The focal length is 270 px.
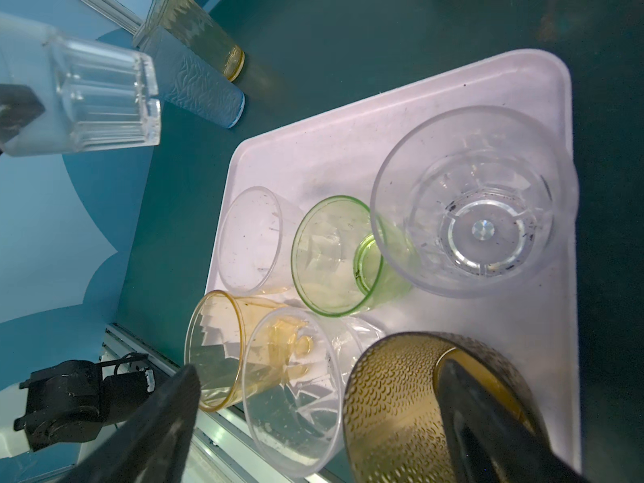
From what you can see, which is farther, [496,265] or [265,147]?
[265,147]

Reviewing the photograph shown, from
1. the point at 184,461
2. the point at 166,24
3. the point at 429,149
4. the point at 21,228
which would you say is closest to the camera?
the point at 184,461

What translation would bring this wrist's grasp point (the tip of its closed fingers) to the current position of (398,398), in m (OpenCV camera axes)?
(0.048, 0.039, 0.064)

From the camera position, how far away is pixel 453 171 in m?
0.168

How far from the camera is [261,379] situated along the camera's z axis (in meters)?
0.200

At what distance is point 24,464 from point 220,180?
694mm

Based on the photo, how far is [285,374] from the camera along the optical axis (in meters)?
0.216

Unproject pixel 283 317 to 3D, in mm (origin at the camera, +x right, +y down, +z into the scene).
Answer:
(-26, 48, 187)

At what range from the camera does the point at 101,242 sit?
0.643 meters

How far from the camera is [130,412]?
16.20 inches

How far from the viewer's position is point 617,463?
14.8 cm

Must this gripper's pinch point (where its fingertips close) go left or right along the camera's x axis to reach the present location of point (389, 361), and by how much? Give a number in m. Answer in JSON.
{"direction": "right", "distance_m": 0.039}

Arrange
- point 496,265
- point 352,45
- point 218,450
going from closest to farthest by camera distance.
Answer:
point 496,265 → point 352,45 → point 218,450

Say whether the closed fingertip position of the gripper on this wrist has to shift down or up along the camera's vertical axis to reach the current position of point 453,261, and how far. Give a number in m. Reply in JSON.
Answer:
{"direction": "up", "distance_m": 0.031}

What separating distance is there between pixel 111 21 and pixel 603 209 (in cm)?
100.1

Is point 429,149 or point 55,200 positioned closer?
point 429,149

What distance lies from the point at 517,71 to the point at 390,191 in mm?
143

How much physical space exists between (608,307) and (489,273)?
0.056 m

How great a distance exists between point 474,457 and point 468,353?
32mm

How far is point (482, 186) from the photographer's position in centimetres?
18.5

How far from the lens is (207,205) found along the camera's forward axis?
459 millimetres

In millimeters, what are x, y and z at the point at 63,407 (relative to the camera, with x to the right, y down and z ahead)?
(-325, 194, 344)

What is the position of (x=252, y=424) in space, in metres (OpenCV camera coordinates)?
(-0.045, 0.109, 0.181)

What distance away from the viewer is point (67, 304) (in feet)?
1.994

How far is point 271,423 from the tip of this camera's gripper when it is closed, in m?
0.118

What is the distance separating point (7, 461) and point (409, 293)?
0.850 meters

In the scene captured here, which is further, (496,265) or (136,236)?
(136,236)
